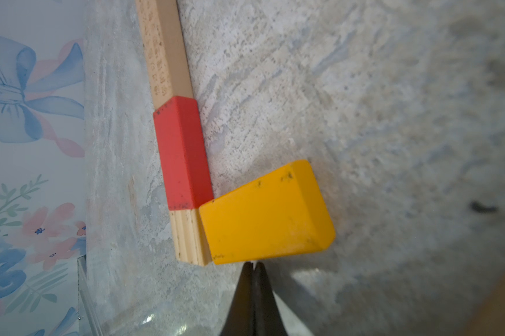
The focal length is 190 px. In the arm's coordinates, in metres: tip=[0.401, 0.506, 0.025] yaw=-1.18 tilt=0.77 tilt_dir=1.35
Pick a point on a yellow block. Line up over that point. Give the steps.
Yellow block: at (269, 219)
Where the gripper would land: (261, 269)
Error right in the picture ≈ 0.016 m
Error up in the picture ≈ 0.031 m
Picture right, in the arm's axes = (cos(yaw), sin(yaw)) = (cos(-1.18), sin(-1.18)) = (0.381, -0.925)
Picture up, in the arm's axes = (-sin(yaw), cos(yaw)) = (0.925, 0.381)
Move = error right × picture right + error up × picture up = 0.016 × (0.381, -0.925) + 0.031 × (0.925, 0.381) = (0.035, -0.003) m
Goal = tip + move = (0.401, 0.506) + (0.035, -0.003) = (0.436, 0.503) m
Distance to move = √(0.035² + (-0.003)²) = 0.035 m
Already lined up (within 0.02 m)? 0.035 ≥ 0.02, so no
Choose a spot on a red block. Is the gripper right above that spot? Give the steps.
Red block: at (180, 138)
Where the gripper would land: (261, 269)
Error right in the picture ≈ -0.043 m
Error up in the picture ≈ 0.062 m
Picture right, in the arm's axes = (cos(yaw), sin(yaw)) = (cos(-1.18), sin(-1.18)) = (0.381, -0.925)
Picture up, in the arm's axes = (-sin(yaw), cos(yaw)) = (0.925, 0.381)
Move = error right × picture right + error up × picture up = -0.043 × (0.381, -0.925) + 0.062 × (0.925, 0.381) = (0.041, 0.063) m
Goal = tip + move = (0.401, 0.506) + (0.041, 0.063) = (0.442, 0.569) m
Distance to move = √(0.041² + 0.063²) = 0.075 m
Lined up (within 0.02 m)? 0.075 ≥ 0.02, so no
